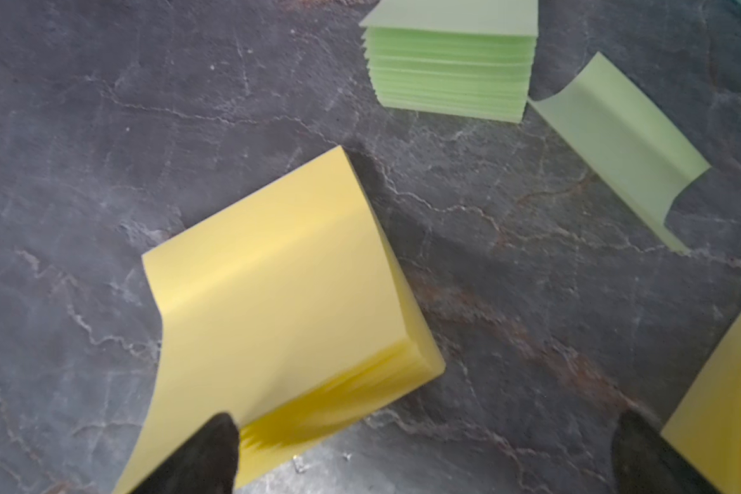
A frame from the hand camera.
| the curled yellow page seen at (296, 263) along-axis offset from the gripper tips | 5.0 cm |
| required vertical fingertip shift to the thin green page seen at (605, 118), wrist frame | 4.5 cm up |
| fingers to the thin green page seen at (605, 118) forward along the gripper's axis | 8.2 cm |
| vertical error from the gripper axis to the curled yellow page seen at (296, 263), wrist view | 1.0 cm up |
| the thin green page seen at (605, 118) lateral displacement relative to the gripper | 6.3 cm to the right |
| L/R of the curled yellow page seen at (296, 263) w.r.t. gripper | Left |
